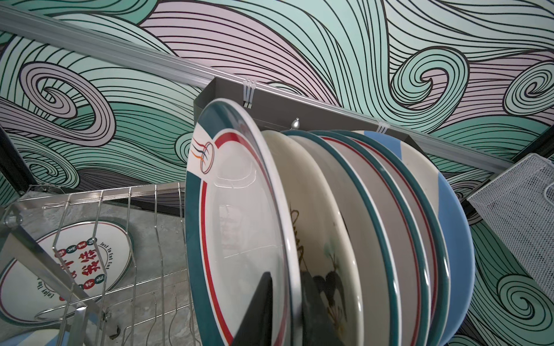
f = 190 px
- Along the direction of approach, how far does the cream plate @ (x=324, y=220) lie ahead of the tips, in meters?
= 0.016
- how far is the cream plate @ (x=324, y=220) off the gripper centerline, left or right, in meters? Count left as positive.
= -0.021
- Per the end effector's camera, does it need to go up or down to point at the cream plate @ (x=324, y=220)?
= up
